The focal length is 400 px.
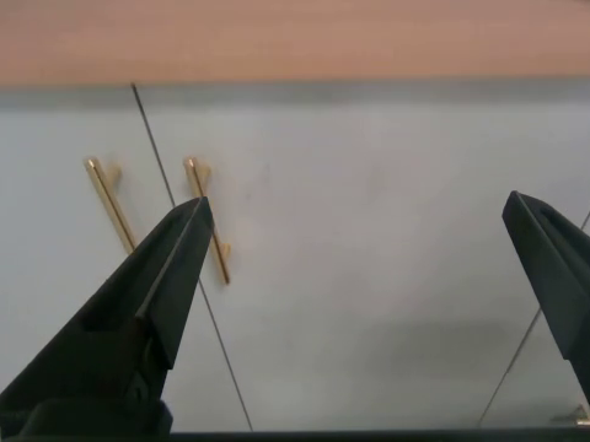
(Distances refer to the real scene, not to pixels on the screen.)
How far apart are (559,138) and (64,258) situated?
472 mm

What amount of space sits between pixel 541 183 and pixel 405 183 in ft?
0.387

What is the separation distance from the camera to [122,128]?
314mm

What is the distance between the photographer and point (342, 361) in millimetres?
544

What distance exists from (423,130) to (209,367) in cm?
44.9

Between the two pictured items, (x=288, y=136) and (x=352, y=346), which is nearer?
(x=288, y=136)

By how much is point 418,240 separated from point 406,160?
0.313ft

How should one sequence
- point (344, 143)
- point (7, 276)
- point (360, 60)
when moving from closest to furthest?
point (360, 60) → point (344, 143) → point (7, 276)

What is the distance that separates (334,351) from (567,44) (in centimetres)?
42.0

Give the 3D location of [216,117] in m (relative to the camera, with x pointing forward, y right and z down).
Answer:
(0.300, -0.057, -0.077)

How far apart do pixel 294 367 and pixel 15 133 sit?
421 mm

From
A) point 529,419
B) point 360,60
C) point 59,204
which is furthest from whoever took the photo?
point 529,419

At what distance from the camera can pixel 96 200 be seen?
368 mm

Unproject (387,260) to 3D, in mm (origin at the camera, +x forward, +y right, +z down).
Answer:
(398, 94, 40)

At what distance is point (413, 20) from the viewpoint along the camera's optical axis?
12.04 inches

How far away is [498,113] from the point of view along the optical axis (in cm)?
27.9

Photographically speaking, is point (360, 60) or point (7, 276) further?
point (7, 276)

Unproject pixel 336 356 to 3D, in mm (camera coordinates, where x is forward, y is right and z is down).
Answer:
(534, 56, 183)

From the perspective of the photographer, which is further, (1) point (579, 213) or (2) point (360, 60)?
(1) point (579, 213)

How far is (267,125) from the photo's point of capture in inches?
11.89

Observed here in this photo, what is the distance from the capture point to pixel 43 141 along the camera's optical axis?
32.9 cm

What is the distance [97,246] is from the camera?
41.1 centimetres

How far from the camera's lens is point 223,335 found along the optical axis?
0.513 m
